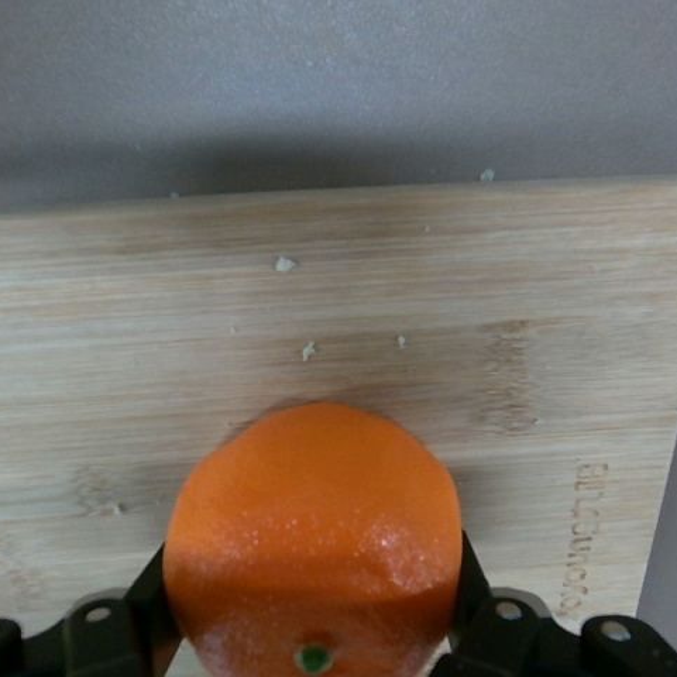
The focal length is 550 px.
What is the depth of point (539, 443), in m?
0.164
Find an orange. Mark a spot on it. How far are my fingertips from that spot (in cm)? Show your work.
Where the fingertips would meet: at (318, 551), depth ≈ 16.4 cm
Orange: at (312, 553), depth ≈ 10.9 cm
Forward = object depth - fingertip depth = 10.9 - 16.4 = -5.5 cm
Right of the fingertips ≈ 0.2 cm
Down from the fingertips ≈ -2.0 cm
Total distance = √(forward² + right² + down²) = √((-5.5)² + 0.2² + (-2.0)²) = 5.9 cm
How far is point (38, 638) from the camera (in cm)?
11.0
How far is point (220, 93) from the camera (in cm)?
13.3
